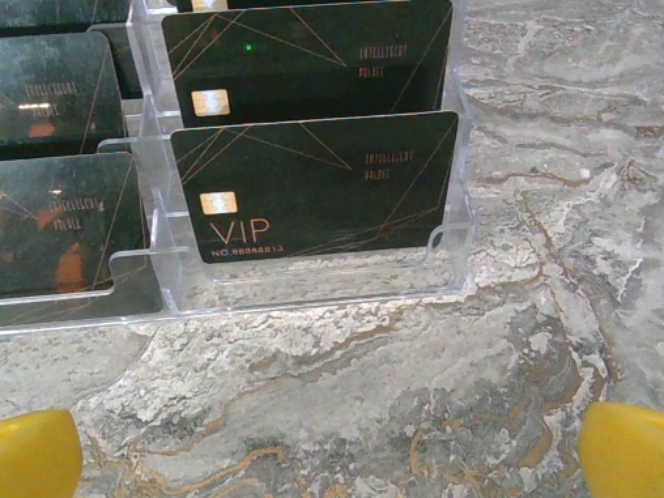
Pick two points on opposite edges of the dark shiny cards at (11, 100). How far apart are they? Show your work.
Real size ≈ 3.4 cm
Edges: (6, 37), (16, 157)
Apparent size = √((16 - 6)² + (157 - 37)²) = 120 px
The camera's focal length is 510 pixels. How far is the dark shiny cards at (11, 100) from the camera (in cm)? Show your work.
Distance = focal length · real size / apparent size = 510 · 3.4 / 120 = 14.4 cm
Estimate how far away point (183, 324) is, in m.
0.171
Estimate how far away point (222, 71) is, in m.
0.155
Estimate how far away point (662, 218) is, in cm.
19.8
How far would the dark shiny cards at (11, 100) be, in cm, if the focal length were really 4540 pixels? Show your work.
Distance = focal length · real size / apparent size = 4540 · 3.4 / 120 = 128.6 cm
